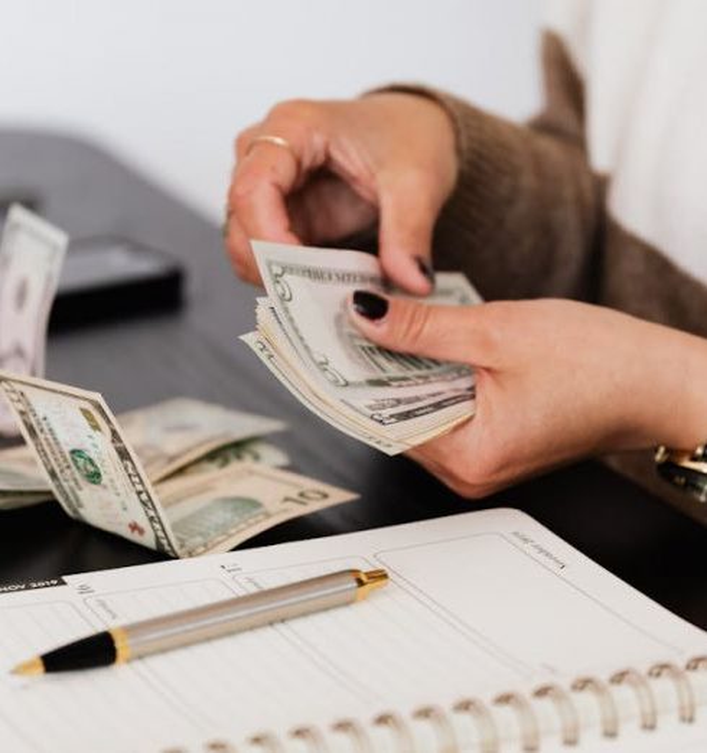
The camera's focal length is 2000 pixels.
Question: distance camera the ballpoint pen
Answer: 68.1 centimetres

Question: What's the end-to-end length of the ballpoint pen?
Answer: 13.2 centimetres

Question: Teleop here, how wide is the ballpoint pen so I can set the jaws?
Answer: 1.1 centimetres

